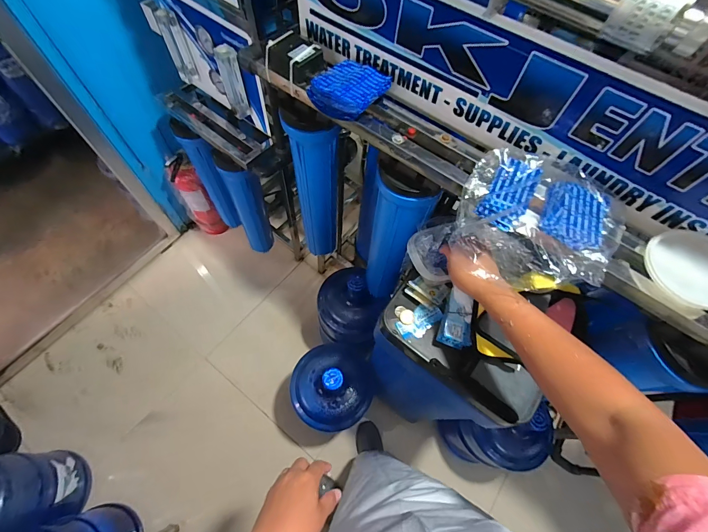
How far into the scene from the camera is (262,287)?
1.70m

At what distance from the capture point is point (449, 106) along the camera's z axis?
1.764 ft

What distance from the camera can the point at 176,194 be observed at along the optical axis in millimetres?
1336

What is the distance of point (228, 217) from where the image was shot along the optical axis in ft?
4.68

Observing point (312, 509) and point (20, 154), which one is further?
point (20, 154)

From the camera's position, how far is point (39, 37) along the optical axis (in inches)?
31.32

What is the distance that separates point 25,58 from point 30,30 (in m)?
0.07

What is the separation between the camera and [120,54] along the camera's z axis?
97.0 cm

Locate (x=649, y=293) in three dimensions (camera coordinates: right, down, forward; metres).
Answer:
(0.388, 0.037, 0.425)

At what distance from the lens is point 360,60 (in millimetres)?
582

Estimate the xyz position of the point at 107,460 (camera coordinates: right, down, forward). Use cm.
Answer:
(-92.4, 72.9, 121.0)

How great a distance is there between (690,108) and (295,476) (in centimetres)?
61.7

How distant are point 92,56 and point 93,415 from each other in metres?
1.24

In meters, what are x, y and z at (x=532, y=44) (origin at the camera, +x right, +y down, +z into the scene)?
(0.226, -0.280, 0.409)

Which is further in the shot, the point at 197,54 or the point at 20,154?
the point at 20,154

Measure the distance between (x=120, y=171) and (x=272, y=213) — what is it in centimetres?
64.4

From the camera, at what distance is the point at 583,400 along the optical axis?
34.9cm

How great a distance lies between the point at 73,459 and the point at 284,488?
3.965ft

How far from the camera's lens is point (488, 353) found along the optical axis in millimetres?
582

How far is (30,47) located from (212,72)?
1.344 ft

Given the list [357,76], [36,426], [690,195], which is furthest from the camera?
[36,426]

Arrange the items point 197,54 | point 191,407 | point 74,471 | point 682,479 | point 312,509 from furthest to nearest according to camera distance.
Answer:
1. point 191,407
2. point 74,471
3. point 197,54
4. point 312,509
5. point 682,479

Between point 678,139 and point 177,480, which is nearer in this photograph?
point 678,139
